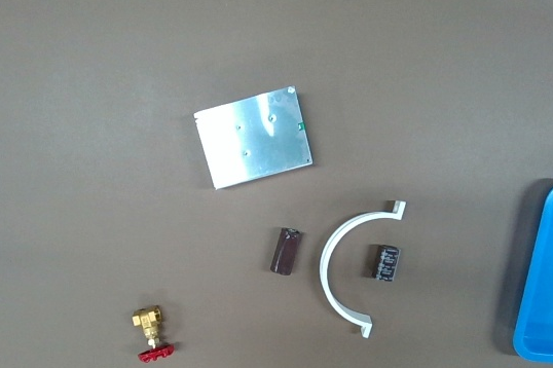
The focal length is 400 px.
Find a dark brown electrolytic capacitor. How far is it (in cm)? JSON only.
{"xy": [289, 235], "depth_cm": 54.1}
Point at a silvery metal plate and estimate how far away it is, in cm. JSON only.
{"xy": [253, 137], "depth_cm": 50.2}
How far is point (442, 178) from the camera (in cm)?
54.9
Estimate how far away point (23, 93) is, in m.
0.53
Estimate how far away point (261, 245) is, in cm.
57.0
